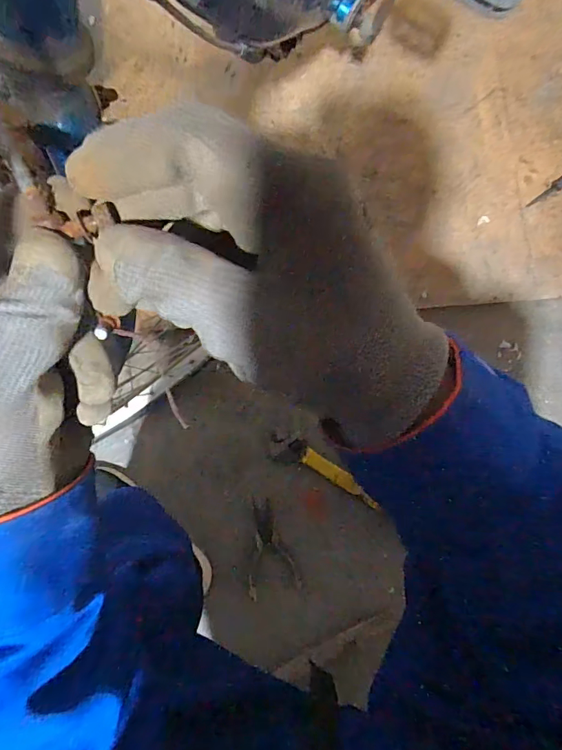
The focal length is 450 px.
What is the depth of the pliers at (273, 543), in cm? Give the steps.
Edges: (268, 499), (295, 587)
Real span parallel to the image plane ≈ 15.6 cm
Span in the image = √((295 - 268)² + (587 - 499)²) = 92 px
Depth = focal length × real span / span in the image = 450 × 15.6 / 92 = 76.3 cm
